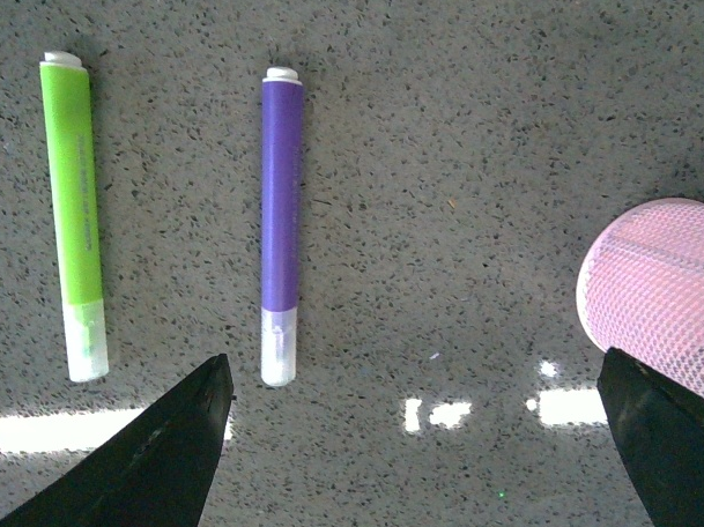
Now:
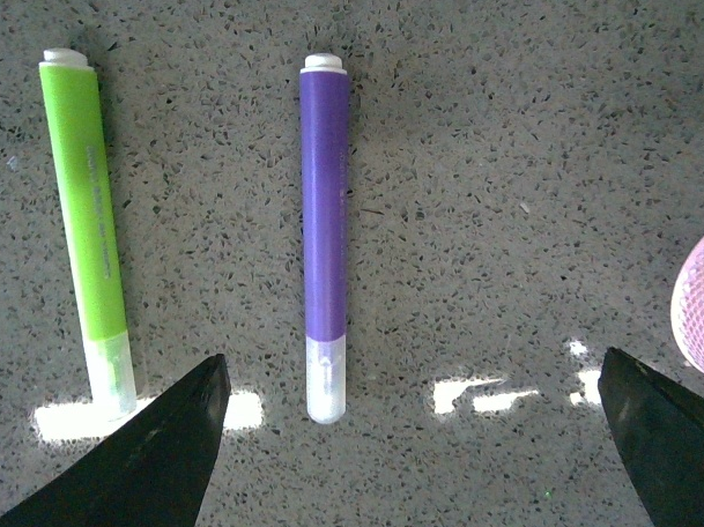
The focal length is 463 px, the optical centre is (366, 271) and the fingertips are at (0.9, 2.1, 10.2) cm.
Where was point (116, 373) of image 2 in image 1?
[90, 337]
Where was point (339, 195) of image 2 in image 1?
[293, 187]
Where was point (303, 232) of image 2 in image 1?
[262, 217]
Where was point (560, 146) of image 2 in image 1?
[480, 152]
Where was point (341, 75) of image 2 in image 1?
[297, 86]
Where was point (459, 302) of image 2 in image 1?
[396, 283]
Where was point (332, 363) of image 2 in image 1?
[283, 332]
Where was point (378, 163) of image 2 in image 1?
[328, 161]
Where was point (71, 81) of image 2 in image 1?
[66, 79]
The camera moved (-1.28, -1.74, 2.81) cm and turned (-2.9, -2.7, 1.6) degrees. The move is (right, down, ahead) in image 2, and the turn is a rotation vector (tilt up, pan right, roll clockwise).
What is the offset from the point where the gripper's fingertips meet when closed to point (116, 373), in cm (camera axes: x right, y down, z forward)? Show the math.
In image 1: (90, 337)
Lens distortion: small
With the camera's turn undone = (90, 337) rotated by (2.9, 2.7, -1.6) degrees = (122, 319)
Parallax in y = 319 - 373 = -54 px
Pixels from centre = 319 - 271 = 48 px
Depth = (focal length * move down - pixels from centre * move ahead) / parallax = (463 * (-1.74) - 48 * 2.81) / (-54) = (-805.62 - 134.88) / (-54) = -940.5 / (-54) = 17.4 cm
Right of the camera = (x - centre x) * depth / focal length = (116 - 366) * 17.4 / 463 = -9.4 cm
Down from the camera = (y - centre y) * depth / focal length = (373 - 271) * 17.4 / 463 = 3.8 cm
From the fingertips = (right, down, depth) - fingertips = (-9.4, 3.8, 17.4) - (0.9, 2.1, 10.2) = (-10.3, 1.7, 7.2) cm
Between the fingers? no
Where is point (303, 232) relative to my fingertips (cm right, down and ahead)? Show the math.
In image 1: (262, 217)
Lens distortion: small
With the camera's turn undone = (262, 217) rotated by (2.9, 2.7, -1.6) degrees = (282, 196)
Parallax in y = 196 - 232 = -36 px
Pixels from centre = 196 - 271 = -75 px
Depth = (focal length * move down - pixels from centre * move ahead) / parallax = (463 * (-1.74) - (-75) * 2.81) / (-36) = (-805.62 - (-210.75)) / (-36) = -594.87 / (-36) = 16.5 cm
Right of the camera = (x - centre x) * depth / focal length = (303 - 366) * 16.5 / 463 = -2.2 cm
Down from the camera = (y - centre y) * depth / focal length = (232 - 271) * 16.5 / 463 = -1.4 cm
From the fingertips = (right, down, depth) - fingertips = (-2.2, -1.4, 16.5) - (0.9, 2.1, 10.2) = (-3.1, -3.5, 6.3) cm
Between the fingers? no
